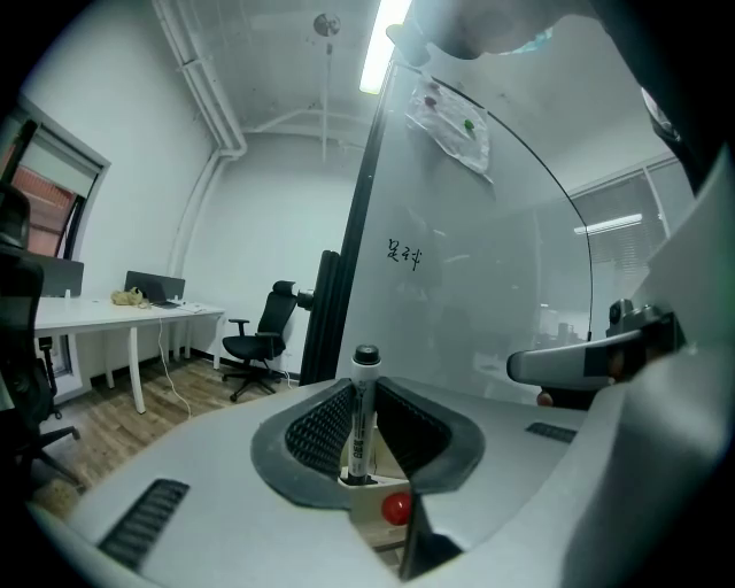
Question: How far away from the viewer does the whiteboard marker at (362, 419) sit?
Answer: 0.10 m

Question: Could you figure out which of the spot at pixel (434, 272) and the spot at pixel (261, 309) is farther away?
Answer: the spot at pixel (261, 309)

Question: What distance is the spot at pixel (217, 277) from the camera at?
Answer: 1.74 m

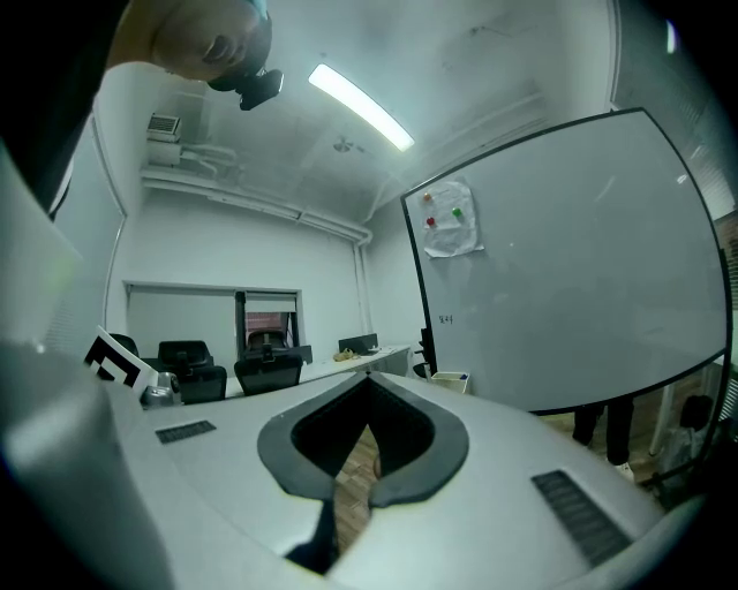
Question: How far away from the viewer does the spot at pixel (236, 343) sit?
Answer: 1.76 m

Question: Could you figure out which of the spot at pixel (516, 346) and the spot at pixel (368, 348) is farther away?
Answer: the spot at pixel (368, 348)

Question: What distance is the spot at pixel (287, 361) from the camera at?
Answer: 1.23 m

